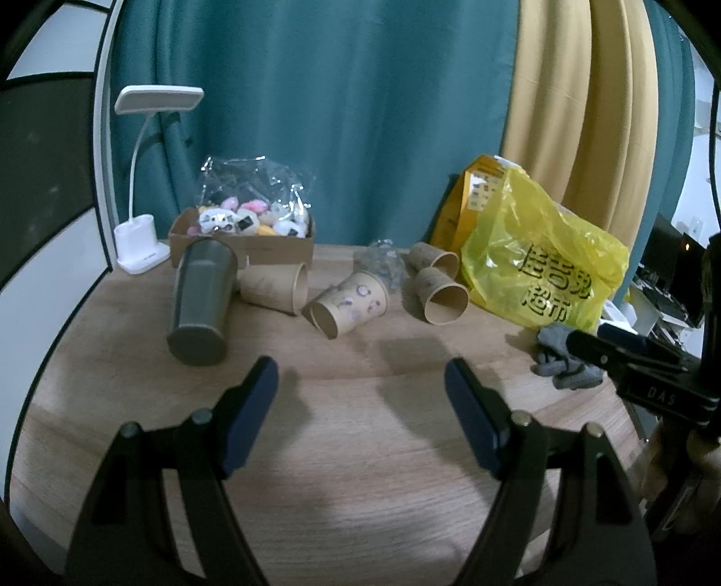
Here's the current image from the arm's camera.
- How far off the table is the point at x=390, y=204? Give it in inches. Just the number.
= 4.1
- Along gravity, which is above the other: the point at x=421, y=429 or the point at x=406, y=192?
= point at x=406, y=192
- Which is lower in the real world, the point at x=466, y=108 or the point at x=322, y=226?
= point at x=322, y=226
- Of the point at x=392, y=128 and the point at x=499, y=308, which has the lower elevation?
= point at x=499, y=308
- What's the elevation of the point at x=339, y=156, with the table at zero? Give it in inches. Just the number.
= 7.4
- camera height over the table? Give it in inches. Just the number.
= 9.8
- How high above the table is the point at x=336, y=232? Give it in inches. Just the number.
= 0.8
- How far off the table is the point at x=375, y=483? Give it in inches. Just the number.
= 0.0
